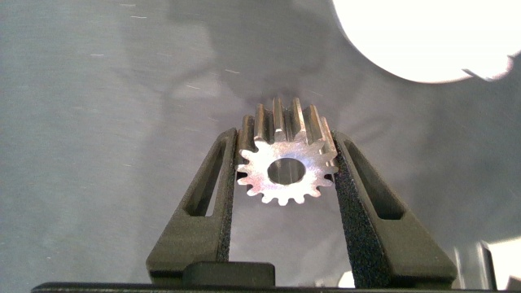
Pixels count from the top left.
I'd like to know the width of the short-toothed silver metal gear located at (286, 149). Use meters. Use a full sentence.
The short-toothed silver metal gear located at (286, 149) measures 0.037 m across.
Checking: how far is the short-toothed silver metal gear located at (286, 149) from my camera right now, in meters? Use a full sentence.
Looking through the camera, the short-toothed silver metal gear located at (286, 149) is about 0.101 m away.
